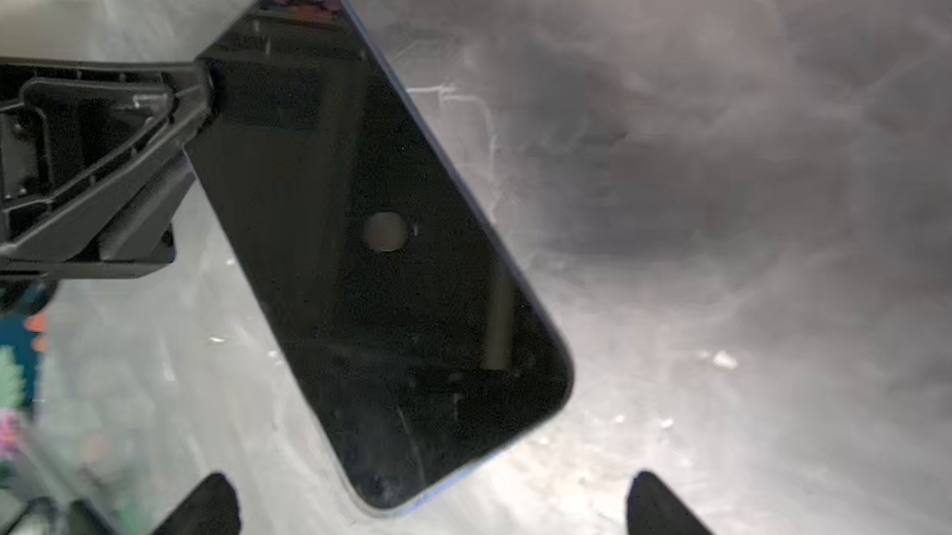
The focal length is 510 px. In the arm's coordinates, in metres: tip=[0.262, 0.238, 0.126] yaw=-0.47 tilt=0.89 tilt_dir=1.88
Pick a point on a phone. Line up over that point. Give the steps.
Phone: at (424, 353)
Where the gripper would land: (515, 449)
Error right in the picture ~ -0.020 m
Error up in the picture ~ 0.020 m
Picture right, in the arm's axes = (cos(yaw), sin(yaw)) = (cos(-0.47), sin(-0.47)) = (0.892, -0.453)
Picture up, in the arm's axes = (-sin(yaw), cos(yaw)) = (0.453, 0.892)
Move = error right * picture right + error up * picture up = -0.020 * (0.892, -0.453) + 0.020 * (0.453, 0.892) = (-0.009, 0.027) m
Target = tip + move = (0.262, 0.238) + (-0.009, 0.027) = (0.253, 0.265) m
Length of the move = sqrt((-0.009)**2 + 0.027**2) = 0.028 m
Lined up already (within 0.02 m)? 0.028 >= 0.02, so no
